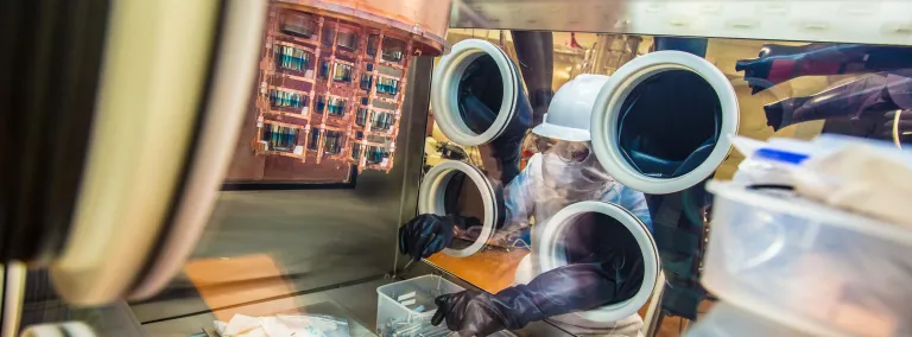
The estimated length of the safety glasses is 0.14 metres.
The safety glasses appears at a camera distance of 1.61 metres.
